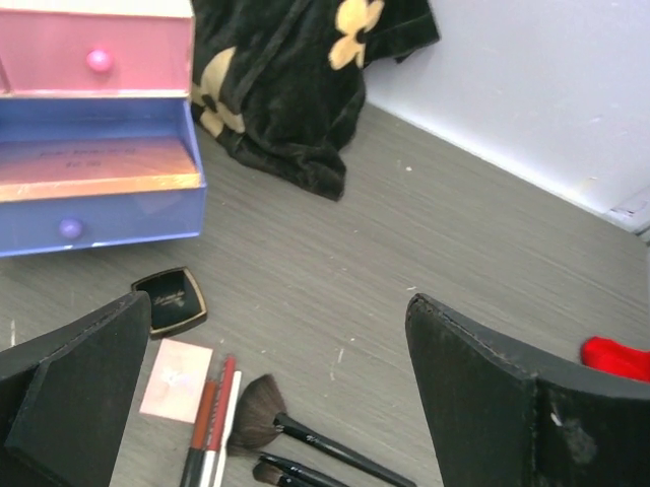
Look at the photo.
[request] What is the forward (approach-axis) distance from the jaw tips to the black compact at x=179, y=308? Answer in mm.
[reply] Estimated 161 mm.
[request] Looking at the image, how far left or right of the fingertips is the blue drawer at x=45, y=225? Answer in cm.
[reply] Maybe 19.0 cm left.
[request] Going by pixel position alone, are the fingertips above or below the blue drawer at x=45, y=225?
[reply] The fingertips appear below the blue drawer at x=45, y=225 in the photo.
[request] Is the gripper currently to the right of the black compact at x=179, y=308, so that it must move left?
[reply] yes
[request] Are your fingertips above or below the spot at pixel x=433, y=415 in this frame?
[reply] In the frame, the fingertips are above the spot at pixel x=433, y=415.
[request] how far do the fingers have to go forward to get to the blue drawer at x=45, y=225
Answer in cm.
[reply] 16.1 cm from the fingertips.
